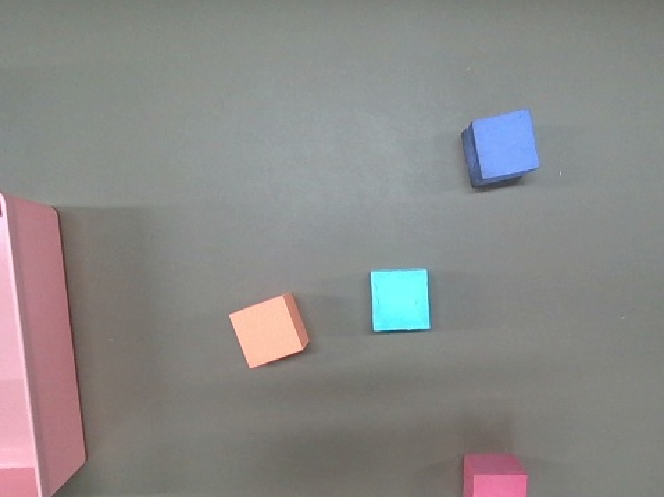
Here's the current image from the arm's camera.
If the image were mirrored left-to-right, which side would the block near [271, 331] be on relative to the sky-blue foam cube near [400, 292], left or right?
right
Suppose the block near [271, 331] slid a tiny bit left within the picture. Would its on-screen distance from the sky-blue foam cube near [400, 292] grow?
yes
